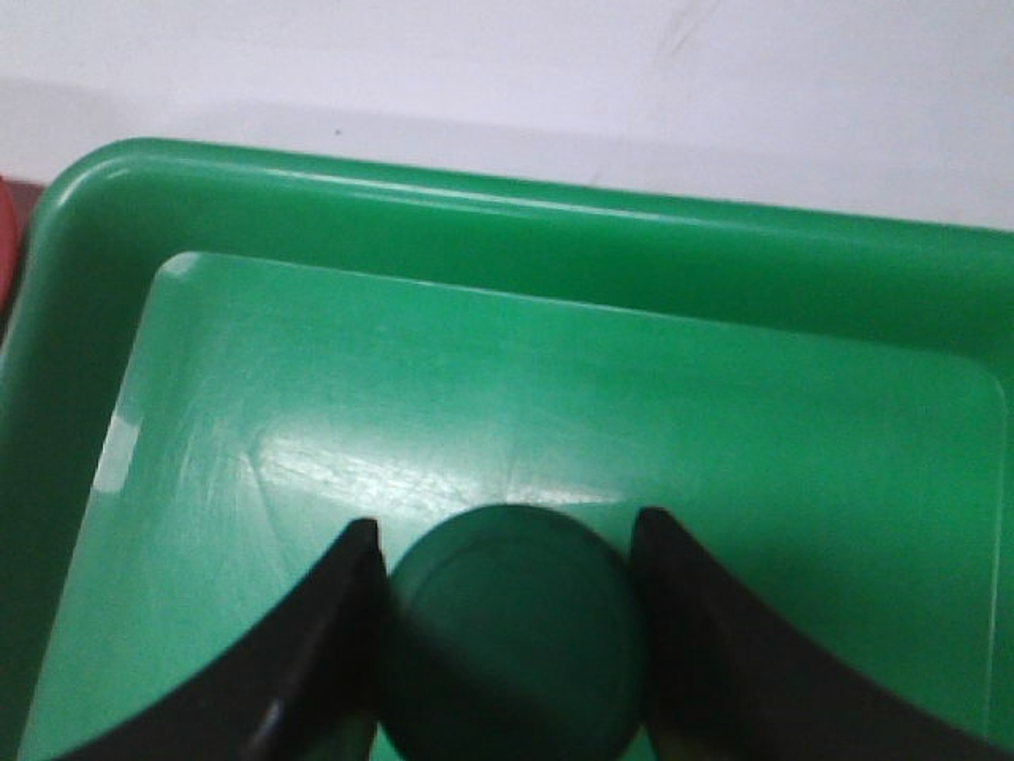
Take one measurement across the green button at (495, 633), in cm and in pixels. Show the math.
Real span: about 3.2 cm
Endpoints: (387, 633), (642, 633)
Span in pixels = 642 - 387 = 255 px
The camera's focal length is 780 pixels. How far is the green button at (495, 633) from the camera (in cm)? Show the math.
Depth = focal length * real span / span in pixels = 780 * 3.2 / 255 = 9.8 cm
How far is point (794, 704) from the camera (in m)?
0.067
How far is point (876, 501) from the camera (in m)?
0.177
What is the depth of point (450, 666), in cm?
9.7
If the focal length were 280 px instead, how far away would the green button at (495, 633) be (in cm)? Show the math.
Depth = focal length * real span / span in pixels = 280 * 3.2 / 255 = 3.5 cm
